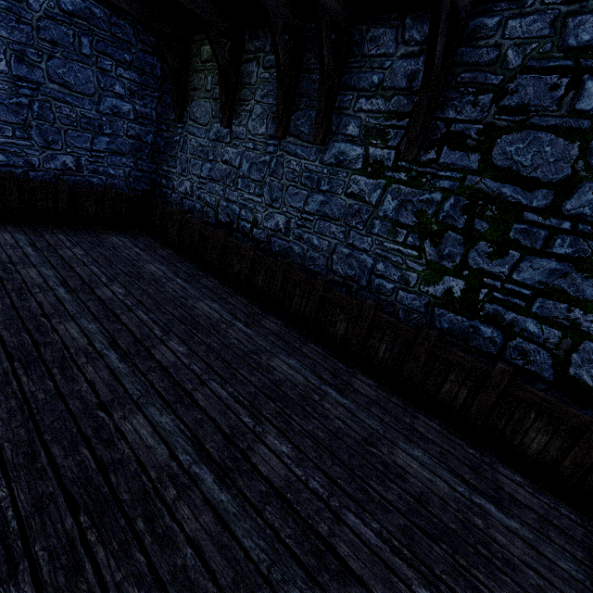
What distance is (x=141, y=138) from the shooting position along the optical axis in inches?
320

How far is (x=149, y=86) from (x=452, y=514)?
34.4 ft

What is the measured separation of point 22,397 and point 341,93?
19.3 ft

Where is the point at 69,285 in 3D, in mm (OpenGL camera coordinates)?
(-3746, 176, -4902)

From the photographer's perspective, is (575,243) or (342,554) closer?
(342,554)

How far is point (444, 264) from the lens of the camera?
4.28 metres

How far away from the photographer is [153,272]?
6246 mm

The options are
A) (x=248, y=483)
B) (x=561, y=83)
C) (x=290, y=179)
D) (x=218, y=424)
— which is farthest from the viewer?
(x=290, y=179)

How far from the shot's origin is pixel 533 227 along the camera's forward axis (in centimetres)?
361

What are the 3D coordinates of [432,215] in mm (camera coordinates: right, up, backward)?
(1969, 1176, -4301)

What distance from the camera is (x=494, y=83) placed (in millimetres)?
3682

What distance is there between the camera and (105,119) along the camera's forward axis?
24.3 ft

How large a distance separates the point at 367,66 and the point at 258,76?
2509 millimetres

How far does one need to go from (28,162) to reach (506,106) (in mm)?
9197

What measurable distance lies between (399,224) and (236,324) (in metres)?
3.13

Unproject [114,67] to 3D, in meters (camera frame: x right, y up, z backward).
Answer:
(-4.38, 5.51, -7.12)

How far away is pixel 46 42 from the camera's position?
6.17m

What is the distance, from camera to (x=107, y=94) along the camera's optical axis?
7250mm

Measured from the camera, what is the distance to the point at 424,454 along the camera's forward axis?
11.3 ft

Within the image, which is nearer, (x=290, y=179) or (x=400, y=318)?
(x=400, y=318)

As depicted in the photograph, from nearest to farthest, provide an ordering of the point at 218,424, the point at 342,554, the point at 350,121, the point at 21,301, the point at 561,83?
the point at 342,554, the point at 218,424, the point at 561,83, the point at 21,301, the point at 350,121

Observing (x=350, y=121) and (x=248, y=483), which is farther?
(x=350, y=121)

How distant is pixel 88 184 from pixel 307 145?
603cm
